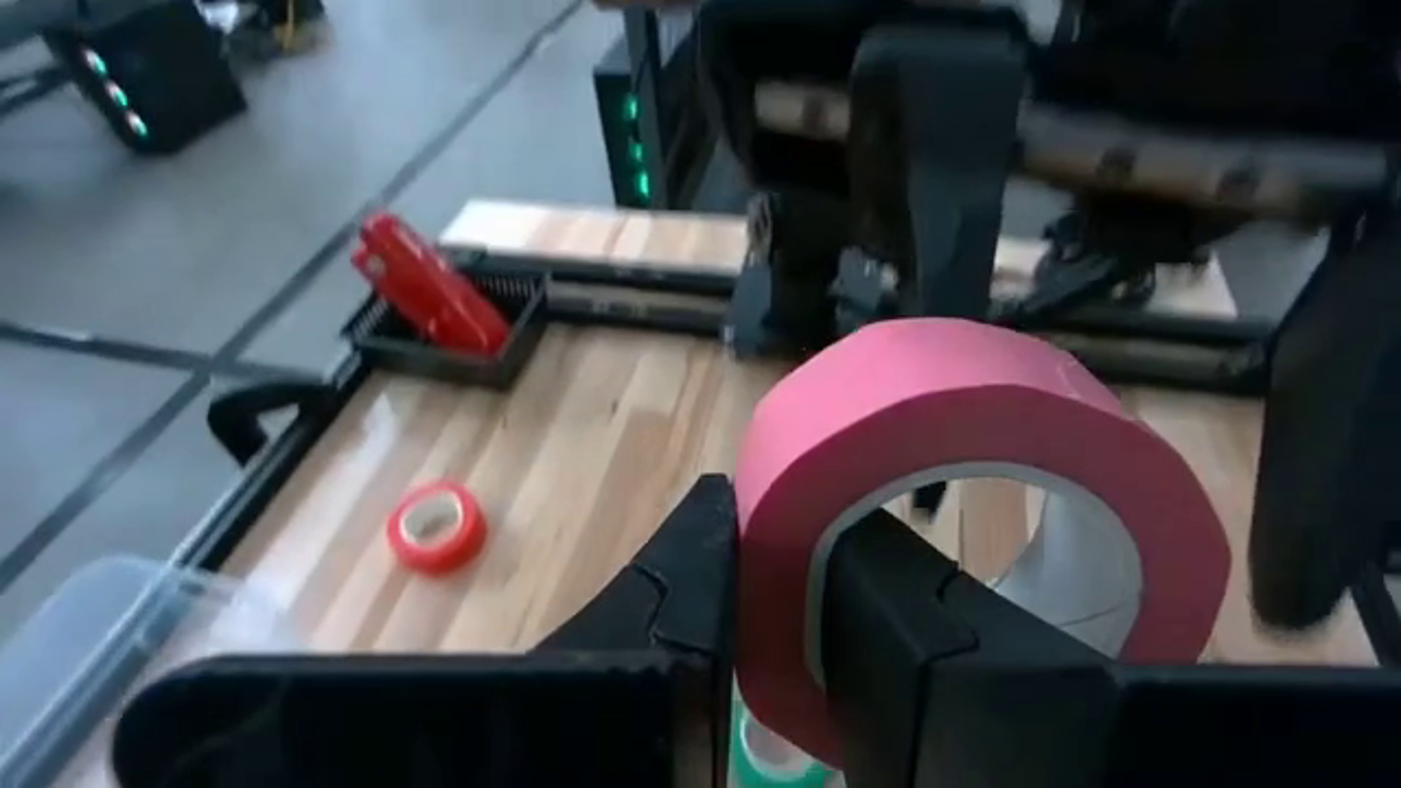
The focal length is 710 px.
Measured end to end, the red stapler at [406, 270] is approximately 15.6 centimeters.
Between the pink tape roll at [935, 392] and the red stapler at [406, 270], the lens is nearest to the pink tape roll.
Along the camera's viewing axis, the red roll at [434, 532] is 48.9 centimeters out.
